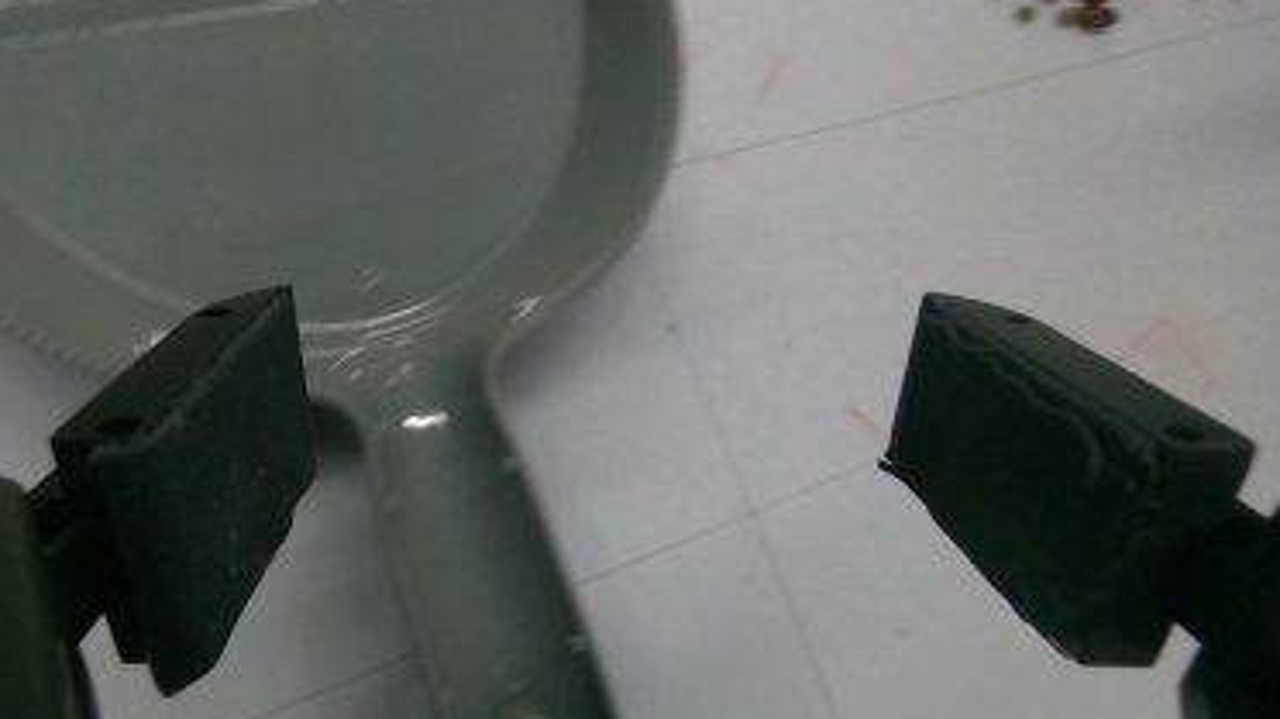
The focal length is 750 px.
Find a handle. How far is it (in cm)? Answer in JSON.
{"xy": [490, 603], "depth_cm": 16.0}
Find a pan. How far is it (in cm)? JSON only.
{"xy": [129, 153], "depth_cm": 16.9}
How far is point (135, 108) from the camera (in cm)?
17.1
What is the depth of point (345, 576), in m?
0.16
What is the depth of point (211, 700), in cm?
14.7
